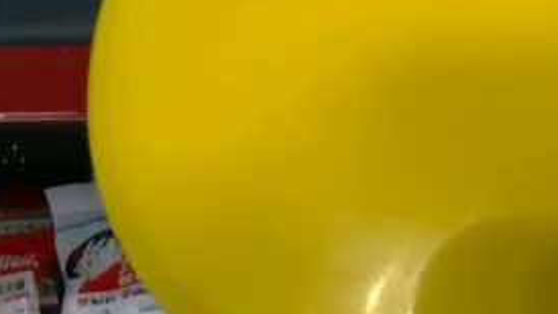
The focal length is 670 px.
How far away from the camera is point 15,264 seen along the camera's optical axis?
76.6 cm

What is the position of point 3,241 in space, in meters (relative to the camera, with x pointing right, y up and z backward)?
(-0.299, -0.097, -0.803)

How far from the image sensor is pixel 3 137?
0.884 m

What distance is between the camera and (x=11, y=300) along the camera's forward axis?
0.749 metres

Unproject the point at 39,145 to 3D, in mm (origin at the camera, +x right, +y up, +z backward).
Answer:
(-285, 9, -890)

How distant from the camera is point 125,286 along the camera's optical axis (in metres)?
0.736

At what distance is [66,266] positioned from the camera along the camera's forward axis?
2.485 feet

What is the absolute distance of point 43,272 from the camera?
764mm

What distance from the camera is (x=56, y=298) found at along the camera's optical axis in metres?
0.758

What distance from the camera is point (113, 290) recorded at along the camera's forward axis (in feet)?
2.412

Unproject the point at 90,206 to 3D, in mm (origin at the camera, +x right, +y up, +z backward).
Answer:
(-204, -59, -791)

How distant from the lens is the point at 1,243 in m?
0.800
